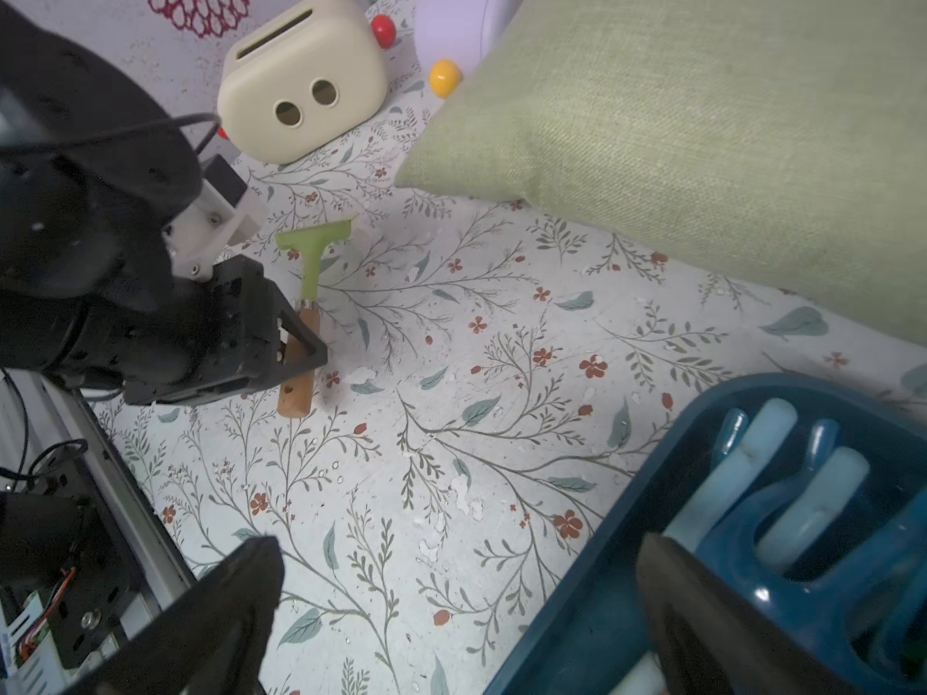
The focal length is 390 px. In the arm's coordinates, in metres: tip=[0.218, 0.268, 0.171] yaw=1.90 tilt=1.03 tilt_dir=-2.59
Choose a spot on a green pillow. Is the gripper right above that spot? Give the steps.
Green pillow: pixel (794, 141)
Spot straight below the gripper: (555, 574)
Gap right in the image: about 0.137 m
Gap up in the image: about 0.153 m
Image right, in the arm's axes = (cos(yaw), sin(yaw)) = (cos(1.90), sin(1.90)) = (-0.323, 0.946)
Image up, in the arm's axes = (-sin(yaw), cos(yaw)) = (-0.946, -0.323)
Move = gap right * image right + gap up * image up = 0.137 * (-0.323, 0.946) + 0.153 * (-0.946, -0.323) = (-0.189, 0.080) m
New position = tip + move = (0.218, 0.268) + (-0.189, 0.080) = (0.029, 0.348) m
Distance to move = sqrt((-0.189)^2 + 0.080^2) = 0.205 m
Lined up (within 0.02 m)? 0.205 >= 0.02, so no
